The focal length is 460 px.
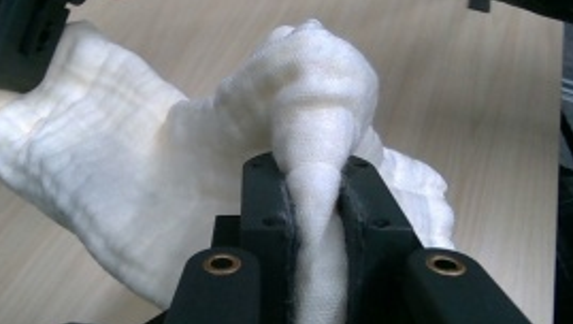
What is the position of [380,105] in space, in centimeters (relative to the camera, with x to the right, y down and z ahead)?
(7.7, -4.7, 38.6)

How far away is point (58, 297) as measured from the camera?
0.890ft

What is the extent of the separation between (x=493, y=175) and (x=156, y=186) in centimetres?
28.5

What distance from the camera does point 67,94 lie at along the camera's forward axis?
0.574 feet

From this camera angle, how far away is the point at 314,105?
10.8 cm

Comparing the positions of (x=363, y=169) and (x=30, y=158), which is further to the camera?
(x=30, y=158)

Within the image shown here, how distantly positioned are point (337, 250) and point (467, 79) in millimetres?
368

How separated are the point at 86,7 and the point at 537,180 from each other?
0.42 meters

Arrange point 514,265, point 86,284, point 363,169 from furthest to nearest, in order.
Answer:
point 514,265 → point 86,284 → point 363,169

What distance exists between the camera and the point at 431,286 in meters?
0.07

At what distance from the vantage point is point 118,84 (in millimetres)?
175

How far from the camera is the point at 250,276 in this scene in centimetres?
6.8

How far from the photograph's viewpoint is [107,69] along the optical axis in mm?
178

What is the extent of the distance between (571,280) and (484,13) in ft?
0.86

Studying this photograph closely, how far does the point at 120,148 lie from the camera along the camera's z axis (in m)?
0.16

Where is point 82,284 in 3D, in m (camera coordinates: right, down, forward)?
(-0.126, 0.075, 0.277)

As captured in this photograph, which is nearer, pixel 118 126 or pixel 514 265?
pixel 118 126
